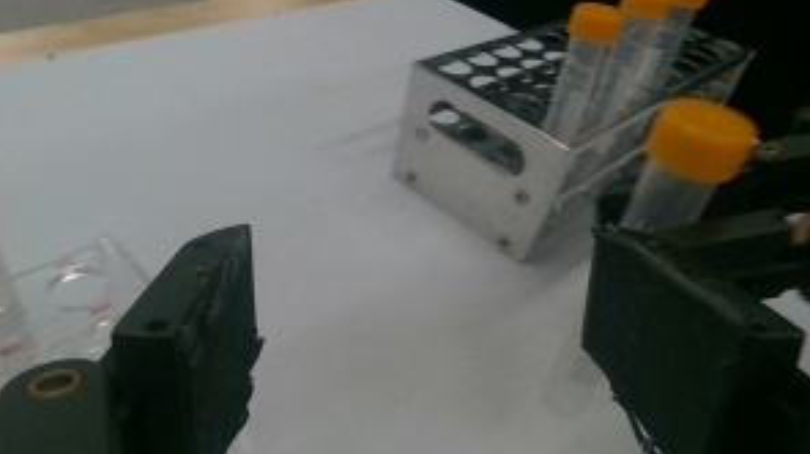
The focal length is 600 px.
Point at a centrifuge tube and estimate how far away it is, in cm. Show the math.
Pixel: (701, 138)
Endpoints: (646, 152), (714, 186)
Apparent size = sqrt((714 - 646)^2 + (186 - 152)^2) = 76 px
Physical size: about 1.7 cm
Depth = focal length * physical size / apparent size = 600 * 1.7 / 76 = 13.4 cm
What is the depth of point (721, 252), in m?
0.139
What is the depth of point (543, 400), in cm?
25.8
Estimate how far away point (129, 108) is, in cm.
39.0
